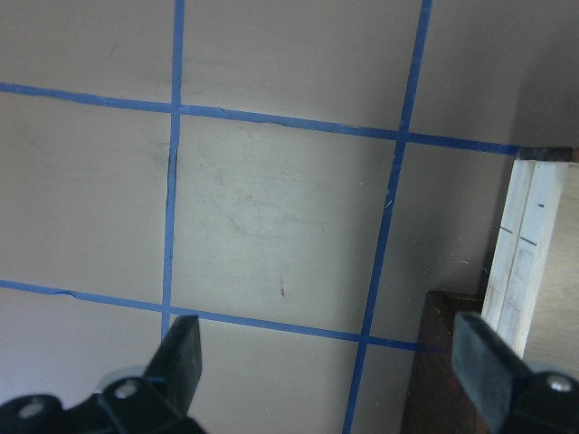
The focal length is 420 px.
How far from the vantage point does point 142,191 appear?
1.549 feet

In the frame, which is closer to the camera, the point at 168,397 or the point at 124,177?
the point at 168,397

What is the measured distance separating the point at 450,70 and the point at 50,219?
1.532ft

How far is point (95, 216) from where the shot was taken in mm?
484

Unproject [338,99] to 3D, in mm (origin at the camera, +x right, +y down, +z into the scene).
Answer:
(43, -118, 431)

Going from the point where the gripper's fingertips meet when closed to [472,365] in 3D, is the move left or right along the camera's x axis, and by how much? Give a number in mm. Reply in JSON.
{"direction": "right", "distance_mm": 42}

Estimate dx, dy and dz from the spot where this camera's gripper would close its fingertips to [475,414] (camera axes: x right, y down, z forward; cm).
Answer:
(12.3, 11.1, 15.7)

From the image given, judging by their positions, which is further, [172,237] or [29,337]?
[29,337]

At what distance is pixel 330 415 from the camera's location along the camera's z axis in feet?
1.721

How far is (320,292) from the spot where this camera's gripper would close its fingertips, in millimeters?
330

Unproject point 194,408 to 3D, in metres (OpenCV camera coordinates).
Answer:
(-0.131, 0.246, 0.539)

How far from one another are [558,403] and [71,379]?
1.952 ft

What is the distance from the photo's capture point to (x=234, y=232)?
0.475 metres

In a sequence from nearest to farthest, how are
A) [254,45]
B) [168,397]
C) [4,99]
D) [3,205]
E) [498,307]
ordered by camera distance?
[168,397], [498,307], [254,45], [4,99], [3,205]

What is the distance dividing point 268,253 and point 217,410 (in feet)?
0.735

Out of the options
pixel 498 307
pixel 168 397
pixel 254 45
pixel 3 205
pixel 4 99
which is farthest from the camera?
pixel 3 205

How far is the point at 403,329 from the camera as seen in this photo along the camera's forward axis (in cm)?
48.8

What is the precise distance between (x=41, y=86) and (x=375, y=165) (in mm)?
368

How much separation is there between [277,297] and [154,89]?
265 millimetres

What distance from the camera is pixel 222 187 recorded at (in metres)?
0.464

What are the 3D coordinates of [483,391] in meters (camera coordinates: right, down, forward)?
(0.053, 0.050, 0.120)

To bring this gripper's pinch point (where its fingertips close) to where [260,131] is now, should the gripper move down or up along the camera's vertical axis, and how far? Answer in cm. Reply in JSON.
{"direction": "up", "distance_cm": 12.8}

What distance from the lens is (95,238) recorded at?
0.491 meters

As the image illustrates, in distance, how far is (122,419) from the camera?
8.8 centimetres

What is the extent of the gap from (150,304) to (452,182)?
37.2 centimetres

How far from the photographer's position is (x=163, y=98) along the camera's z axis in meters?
0.445
